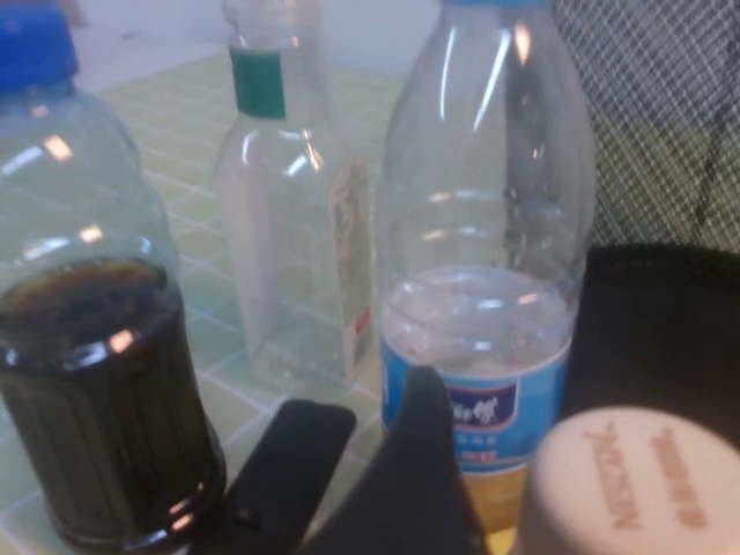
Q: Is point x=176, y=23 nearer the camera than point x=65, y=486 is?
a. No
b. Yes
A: a
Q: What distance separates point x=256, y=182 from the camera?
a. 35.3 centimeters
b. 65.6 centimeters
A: a
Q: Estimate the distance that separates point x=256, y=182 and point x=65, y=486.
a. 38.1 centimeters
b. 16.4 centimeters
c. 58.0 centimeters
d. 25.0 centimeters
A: b
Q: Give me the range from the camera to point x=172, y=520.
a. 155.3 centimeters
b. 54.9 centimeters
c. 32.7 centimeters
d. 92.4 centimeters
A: c
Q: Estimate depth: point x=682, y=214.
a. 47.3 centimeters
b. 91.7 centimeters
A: a
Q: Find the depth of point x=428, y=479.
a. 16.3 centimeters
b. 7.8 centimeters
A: b
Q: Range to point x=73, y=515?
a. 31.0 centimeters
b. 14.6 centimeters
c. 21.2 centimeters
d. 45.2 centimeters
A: a
